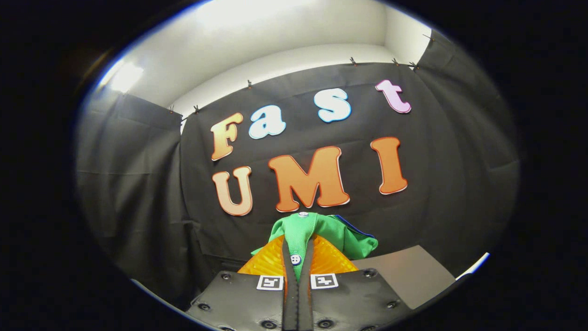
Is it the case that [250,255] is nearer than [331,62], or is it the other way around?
[250,255]

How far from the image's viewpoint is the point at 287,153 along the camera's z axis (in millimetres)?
834

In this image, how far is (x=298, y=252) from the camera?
0.10 m

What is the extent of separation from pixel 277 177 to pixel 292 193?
0.12 m

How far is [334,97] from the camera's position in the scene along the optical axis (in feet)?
2.85

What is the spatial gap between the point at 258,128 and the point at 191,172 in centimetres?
66.2

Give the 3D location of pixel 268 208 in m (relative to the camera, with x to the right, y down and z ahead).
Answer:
(-0.141, 0.266, 0.795)

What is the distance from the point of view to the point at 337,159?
75.4 cm

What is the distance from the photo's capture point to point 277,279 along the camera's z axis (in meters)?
0.06

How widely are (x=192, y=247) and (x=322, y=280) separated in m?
1.20

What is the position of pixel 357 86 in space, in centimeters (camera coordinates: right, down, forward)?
(42.0, -61.3, 84.1)

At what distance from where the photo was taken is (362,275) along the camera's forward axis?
58 mm

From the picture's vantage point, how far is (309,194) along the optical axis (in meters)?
0.75

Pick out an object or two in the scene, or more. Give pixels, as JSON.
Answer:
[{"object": "green garment", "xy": [322, 231]}]

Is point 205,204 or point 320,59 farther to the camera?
point 320,59

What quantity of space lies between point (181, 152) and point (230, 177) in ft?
2.14

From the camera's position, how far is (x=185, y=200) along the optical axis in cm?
92.1

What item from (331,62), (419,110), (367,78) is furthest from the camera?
(331,62)
